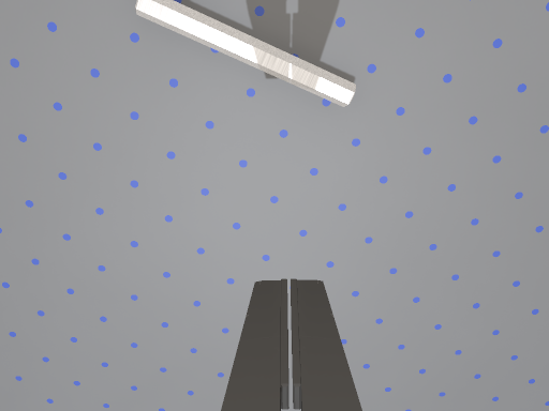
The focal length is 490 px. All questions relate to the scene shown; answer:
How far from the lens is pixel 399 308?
239mm

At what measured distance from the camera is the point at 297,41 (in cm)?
18.3

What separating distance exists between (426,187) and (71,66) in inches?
5.95

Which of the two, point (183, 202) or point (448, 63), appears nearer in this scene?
point (448, 63)

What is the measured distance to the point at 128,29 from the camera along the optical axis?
7.11 inches

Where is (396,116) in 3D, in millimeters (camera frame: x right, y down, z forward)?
(49, -36, 196)

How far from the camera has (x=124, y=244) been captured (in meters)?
0.221

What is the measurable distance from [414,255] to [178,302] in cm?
11.4

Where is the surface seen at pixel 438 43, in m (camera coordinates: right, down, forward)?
(0.061, -0.061, 0.184)

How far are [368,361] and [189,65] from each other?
170 mm

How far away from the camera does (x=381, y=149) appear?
7.96 inches

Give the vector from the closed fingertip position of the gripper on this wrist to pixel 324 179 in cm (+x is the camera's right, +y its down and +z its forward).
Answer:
(1.7, -3.3, 8.2)

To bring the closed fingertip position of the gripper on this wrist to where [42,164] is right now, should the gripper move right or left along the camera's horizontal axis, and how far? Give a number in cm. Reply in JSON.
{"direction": "left", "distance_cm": 10.0}

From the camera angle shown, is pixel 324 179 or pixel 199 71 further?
pixel 324 179

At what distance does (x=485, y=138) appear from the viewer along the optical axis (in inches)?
7.89

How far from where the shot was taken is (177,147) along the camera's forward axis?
0.201 metres

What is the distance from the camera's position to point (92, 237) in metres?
0.219

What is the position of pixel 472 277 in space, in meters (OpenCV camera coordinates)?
(0.093, 0.034, 0.231)

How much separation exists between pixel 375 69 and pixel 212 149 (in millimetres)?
72

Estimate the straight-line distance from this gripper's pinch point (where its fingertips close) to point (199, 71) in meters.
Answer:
0.101

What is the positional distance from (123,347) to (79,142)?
4.29 inches

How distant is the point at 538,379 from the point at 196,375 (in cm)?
18.1

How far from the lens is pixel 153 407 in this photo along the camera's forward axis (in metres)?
0.267
